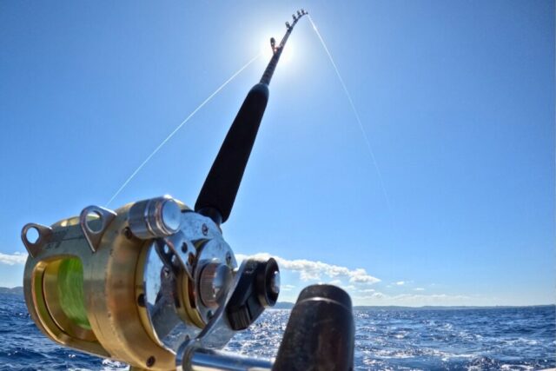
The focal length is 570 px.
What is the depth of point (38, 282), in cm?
55.3
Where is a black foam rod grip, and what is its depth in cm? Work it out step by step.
Position in the image: (233, 158)
Endpoints: (208, 215), (262, 83)
Size in the image = √((262 - 208)² + (215 - 83)²) = 143 px
Physical size ≈ 19.0 cm
Distance = focal length · physical size / size in the image = 570 · 19.0 / 143 = 75.7 cm
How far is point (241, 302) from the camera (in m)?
0.51
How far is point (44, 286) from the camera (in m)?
0.55
